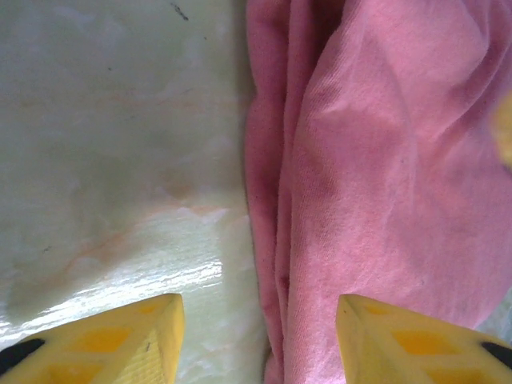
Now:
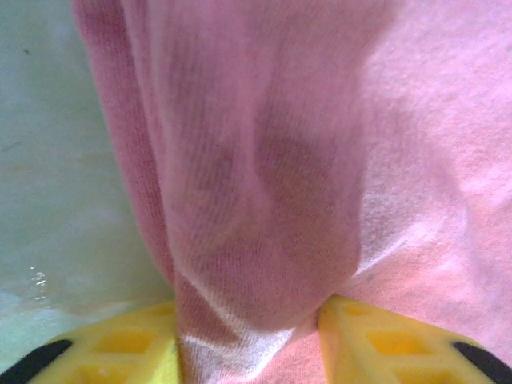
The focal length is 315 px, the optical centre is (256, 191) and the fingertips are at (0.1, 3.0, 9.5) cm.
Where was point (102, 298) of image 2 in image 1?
[213, 203]
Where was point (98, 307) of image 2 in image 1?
[211, 210]
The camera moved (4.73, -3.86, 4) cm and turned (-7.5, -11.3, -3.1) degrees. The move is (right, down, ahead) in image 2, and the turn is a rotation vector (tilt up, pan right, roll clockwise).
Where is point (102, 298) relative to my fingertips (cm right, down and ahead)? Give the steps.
In image 1: (213, 203)
Lens distortion: small
Without the rotation = (213, 203) rotated by (7.5, 11.3, 3.1) degrees = (276, 161)
Shift in x = 276 − 102 = 174 px
Pixels from centre = 276 − 256 = 20 px
Depth = (focal length × move right − pixels from centre × move ahead) ÷ shift = (315 × 4.73 − 20 × 4) ÷ 174 = (1489.95 − 80) ÷ 174 = 1409.95 ÷ 174 = 8.1 cm
Right of the camera = (x − centre x) × depth ÷ focal length = (102 − 256) × 8.1 ÷ 315 = -4.0 cm
Down from the camera = (y − centre y) × depth ÷ focal length = (298 − 191) × 8.1 ÷ 315 = 2.8 cm
Offset = (right, down, depth) − fingertips = (-4.0, 2.8, 8.1) − (0.1, 3.0, 9.5) = (-4.1, -0.2, -1.4) cm
Between the fingers? maybe
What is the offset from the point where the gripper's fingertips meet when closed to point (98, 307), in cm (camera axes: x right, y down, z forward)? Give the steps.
In image 1: (211, 210)
Lens distortion: small
Without the rotation = (211, 210) rotated by (7.5, 11.3, 3.1) degrees = (274, 168)
Shift in x = 274 − 98 = 176 px
Pixels from centre = 274 − 256 = 18 px
Depth = (focal length × move right − pixels from centre × move ahead) ÷ shift = (315 × 4.73 − 18 × 4) ÷ 176 = (1489.95 − 72) ÷ 176 = 1417.95 ÷ 176 = 8.1 cm
Right of the camera = (x − centre x) × depth ÷ focal length = (98 − 256) × 8.1 ÷ 315 = -4.1 cm
Down from the camera = (y − centre y) × depth ÷ focal length = (307 − 191) × 8.1 ÷ 315 = 3.0 cm
Offset = (right, down, depth) − fingertips = (-4.1, 3.0, 8.1) − (0.1, 3.0, 9.5) = (-4.2, 0.0, -1.4) cm
Between the fingers? maybe
